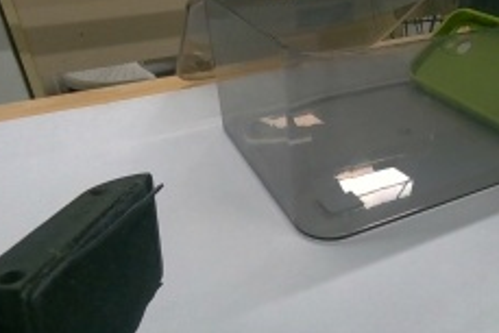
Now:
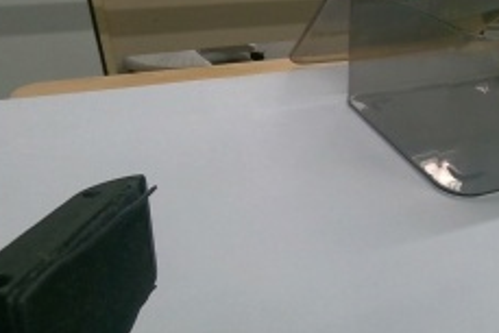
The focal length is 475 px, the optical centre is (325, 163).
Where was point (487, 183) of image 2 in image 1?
[360, 220]
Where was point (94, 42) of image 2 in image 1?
[14, 63]
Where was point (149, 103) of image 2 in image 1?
out of view
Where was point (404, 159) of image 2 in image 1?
[269, 196]
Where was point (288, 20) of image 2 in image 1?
hidden
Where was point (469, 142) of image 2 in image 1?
[324, 178]
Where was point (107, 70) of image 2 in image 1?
[33, 92]
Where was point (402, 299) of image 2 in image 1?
out of view
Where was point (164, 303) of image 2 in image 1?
out of view
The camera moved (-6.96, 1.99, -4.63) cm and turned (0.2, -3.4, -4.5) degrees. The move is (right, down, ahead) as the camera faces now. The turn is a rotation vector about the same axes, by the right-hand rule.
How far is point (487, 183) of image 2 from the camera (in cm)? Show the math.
Match in image 1: (360, 220)
Lens distortion: small
Corrected for the turn = (360, 220) rotated by (-0.2, 3.4, 4.5) degrees = (384, 226)
Shift in x = 384 − 487 = -103 px
Pixels from centre = 384 − 325 = 59 px
Depth = (focal length × move right − pixels from centre × move ahead) ÷ shift = (475 × (-6.96) − 59 × (-4.63)) ÷ (-103) = (-3306 − (-273.17)) ÷ (-103) = -3032.83 ÷ (-103) = 29.4 cm
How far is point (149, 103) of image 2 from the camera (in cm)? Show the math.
Match in image 1: out of view, so can't triangulate
Estimated depth ≈ 39.0 cm
